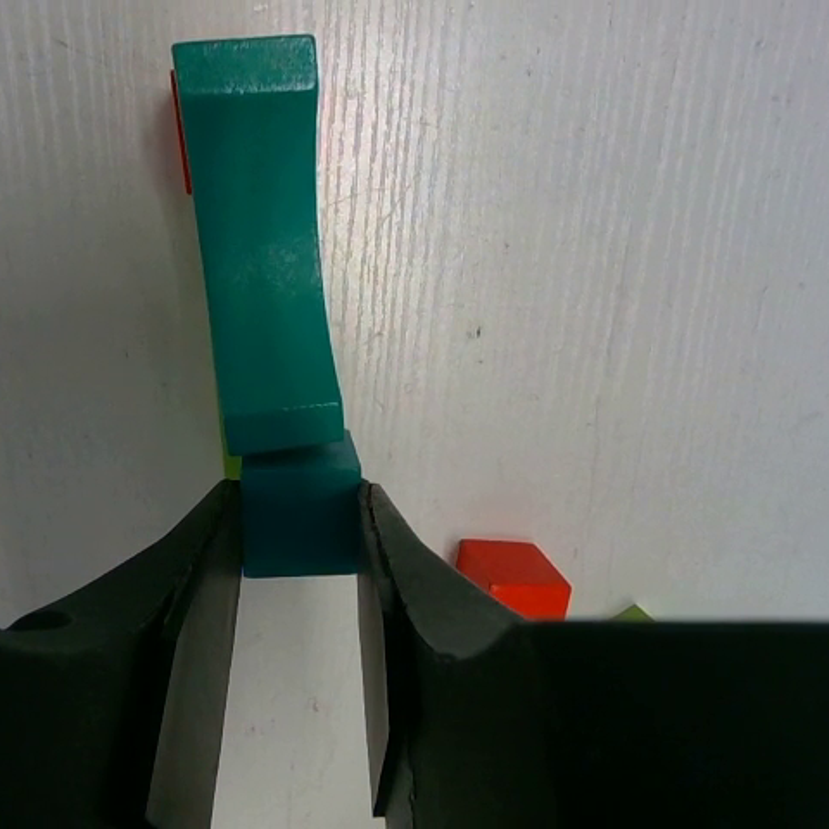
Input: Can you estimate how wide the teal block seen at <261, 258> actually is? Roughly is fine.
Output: 2 centimetres
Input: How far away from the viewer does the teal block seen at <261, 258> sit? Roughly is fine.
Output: 13 centimetres
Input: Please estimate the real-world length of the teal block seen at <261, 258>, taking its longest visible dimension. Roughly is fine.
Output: 7 centimetres
